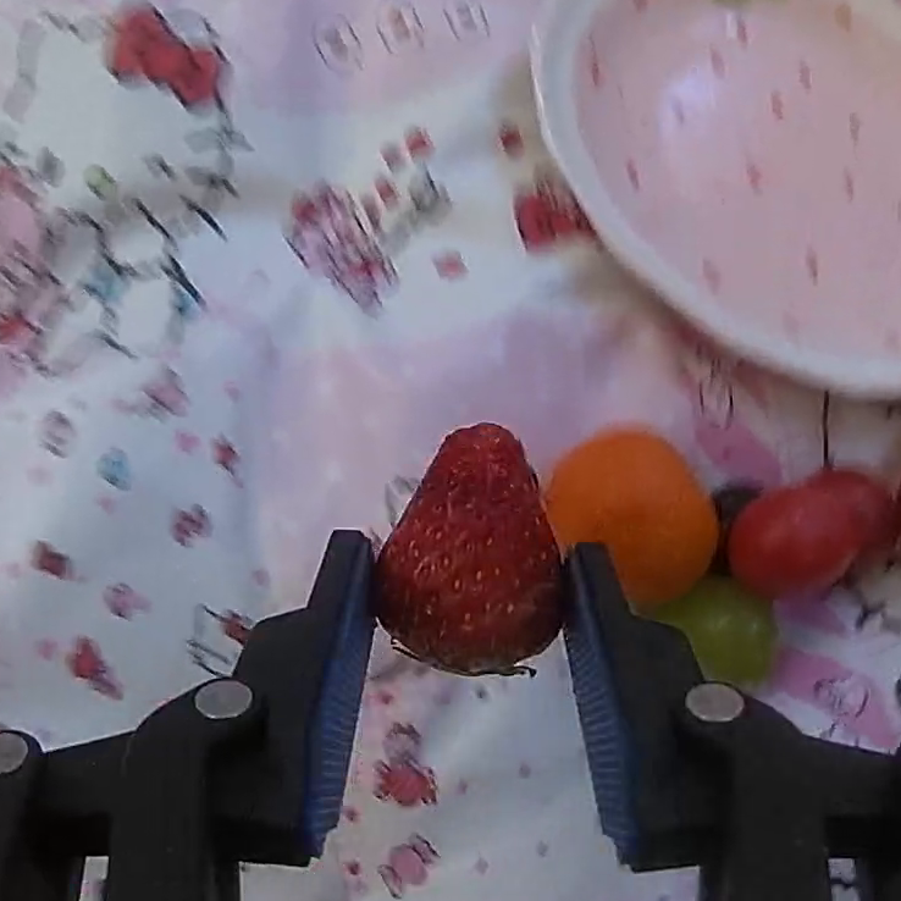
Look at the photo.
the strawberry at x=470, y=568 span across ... 2.7 centimetres
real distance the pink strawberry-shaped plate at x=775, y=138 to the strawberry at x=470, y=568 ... 21.5 centimetres
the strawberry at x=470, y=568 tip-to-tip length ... 3.9 centimetres
